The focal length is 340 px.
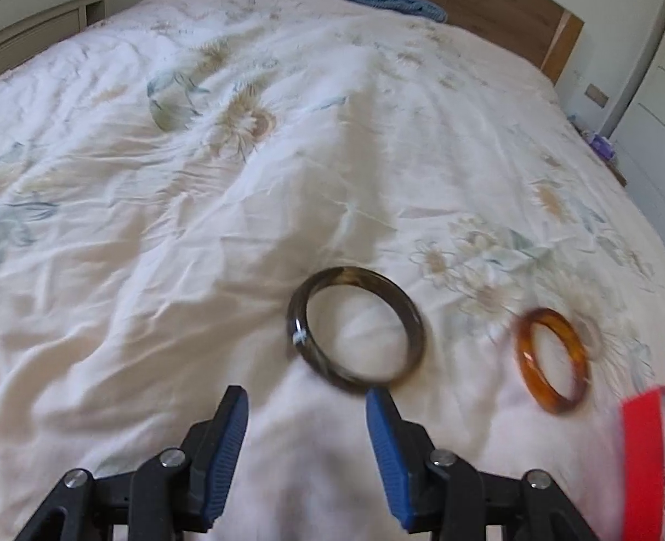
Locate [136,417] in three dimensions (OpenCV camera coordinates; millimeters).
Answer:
(-82, 60, 114)

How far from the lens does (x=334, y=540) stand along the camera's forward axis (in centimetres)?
11.1

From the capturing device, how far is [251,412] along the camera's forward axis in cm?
14.0

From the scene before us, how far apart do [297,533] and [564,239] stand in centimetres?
35.6

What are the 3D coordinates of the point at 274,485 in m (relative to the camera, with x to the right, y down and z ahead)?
(-0.024, 0.092, 0.122)

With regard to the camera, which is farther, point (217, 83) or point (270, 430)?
point (217, 83)

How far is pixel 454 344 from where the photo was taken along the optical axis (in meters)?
0.190

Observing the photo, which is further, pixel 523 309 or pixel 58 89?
pixel 58 89

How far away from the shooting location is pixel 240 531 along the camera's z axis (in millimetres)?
106

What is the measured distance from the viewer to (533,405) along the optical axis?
0.562ft

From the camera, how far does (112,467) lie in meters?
0.098

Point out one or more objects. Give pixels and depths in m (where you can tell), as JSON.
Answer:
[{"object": "dark bangle", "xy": [357, 333]}, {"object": "bedspread", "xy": [104, 244], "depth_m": 0.163}]

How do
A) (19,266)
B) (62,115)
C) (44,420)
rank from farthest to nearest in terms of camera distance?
(62,115), (19,266), (44,420)

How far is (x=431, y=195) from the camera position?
0.900ft

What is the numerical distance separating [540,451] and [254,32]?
2.490ft

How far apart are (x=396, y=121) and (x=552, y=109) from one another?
94.2 cm

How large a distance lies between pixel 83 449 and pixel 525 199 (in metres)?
0.424

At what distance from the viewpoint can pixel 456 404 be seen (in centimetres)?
16.7
